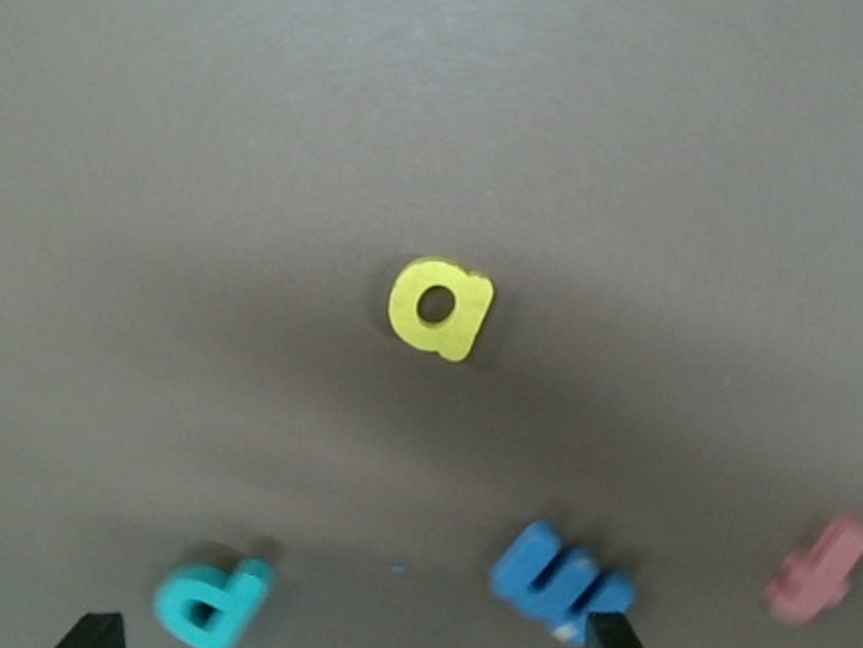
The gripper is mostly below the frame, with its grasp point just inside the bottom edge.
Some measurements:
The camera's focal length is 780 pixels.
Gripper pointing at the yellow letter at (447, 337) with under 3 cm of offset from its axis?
No
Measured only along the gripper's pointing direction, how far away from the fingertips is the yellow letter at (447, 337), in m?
0.049
